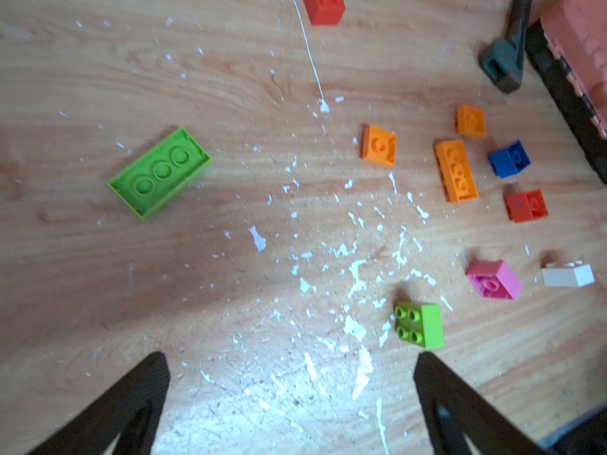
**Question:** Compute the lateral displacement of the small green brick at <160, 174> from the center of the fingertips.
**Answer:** 94 mm left or so.

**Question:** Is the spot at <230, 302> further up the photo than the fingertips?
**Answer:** Yes.

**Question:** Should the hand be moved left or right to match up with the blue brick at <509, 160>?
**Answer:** Right, I think.

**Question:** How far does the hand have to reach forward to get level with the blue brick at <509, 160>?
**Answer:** About 235 mm.

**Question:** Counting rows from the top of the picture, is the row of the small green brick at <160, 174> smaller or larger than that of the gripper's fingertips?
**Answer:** The row number is smaller for the small green brick at <160, 174>.

